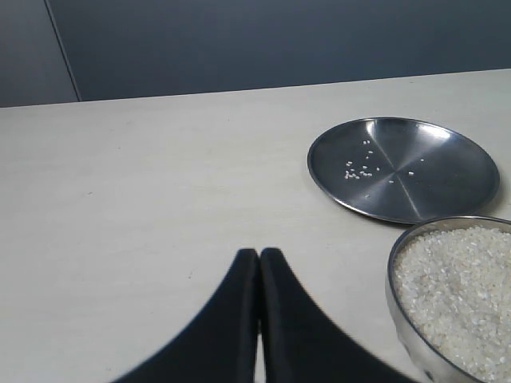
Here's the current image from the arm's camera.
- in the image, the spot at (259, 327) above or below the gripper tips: below
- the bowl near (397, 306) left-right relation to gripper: right
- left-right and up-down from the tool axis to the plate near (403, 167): right 7 inches / down 3 inches
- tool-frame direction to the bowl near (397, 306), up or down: down
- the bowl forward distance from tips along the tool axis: 4 inches
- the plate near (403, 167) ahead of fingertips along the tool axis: 13 inches
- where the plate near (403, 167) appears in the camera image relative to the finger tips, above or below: above
